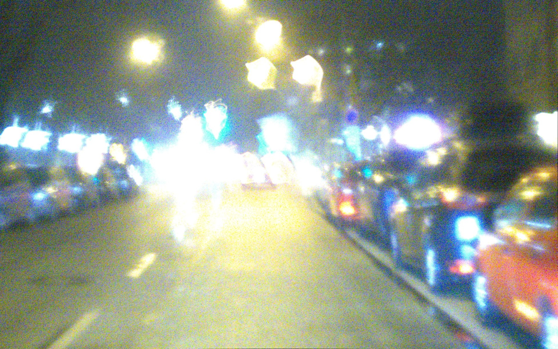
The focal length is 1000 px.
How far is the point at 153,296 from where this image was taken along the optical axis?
11.0 metres

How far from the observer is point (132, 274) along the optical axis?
13.0 m

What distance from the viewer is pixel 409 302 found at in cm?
1047

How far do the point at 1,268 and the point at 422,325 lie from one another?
684cm

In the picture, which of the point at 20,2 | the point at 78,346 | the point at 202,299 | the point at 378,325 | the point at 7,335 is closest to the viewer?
the point at 78,346

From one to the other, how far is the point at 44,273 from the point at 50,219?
42.0 ft

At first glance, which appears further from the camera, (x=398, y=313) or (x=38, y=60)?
(x=38, y=60)

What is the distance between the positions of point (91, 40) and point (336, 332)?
3446 centimetres

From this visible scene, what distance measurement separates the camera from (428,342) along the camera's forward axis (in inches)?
334

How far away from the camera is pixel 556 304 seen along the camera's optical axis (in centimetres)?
606

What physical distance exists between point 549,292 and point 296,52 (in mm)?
63061

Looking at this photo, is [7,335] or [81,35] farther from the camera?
[81,35]

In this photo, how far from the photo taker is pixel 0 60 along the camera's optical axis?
39.1m

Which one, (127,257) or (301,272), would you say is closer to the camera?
(301,272)

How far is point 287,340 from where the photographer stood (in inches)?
332

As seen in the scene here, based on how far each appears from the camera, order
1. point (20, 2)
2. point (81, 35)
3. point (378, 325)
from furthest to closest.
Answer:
1. point (81, 35)
2. point (20, 2)
3. point (378, 325)

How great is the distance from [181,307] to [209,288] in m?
1.84

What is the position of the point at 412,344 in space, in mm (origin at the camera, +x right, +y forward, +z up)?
(1118, 8219, -1424)

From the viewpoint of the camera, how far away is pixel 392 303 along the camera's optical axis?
10613 mm

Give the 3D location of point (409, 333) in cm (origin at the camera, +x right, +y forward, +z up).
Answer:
(118, 890, -144)

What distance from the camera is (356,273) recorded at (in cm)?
1336

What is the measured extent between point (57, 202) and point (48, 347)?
18.0 m

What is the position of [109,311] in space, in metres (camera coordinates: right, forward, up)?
(-1.67, 9.92, -1.39)
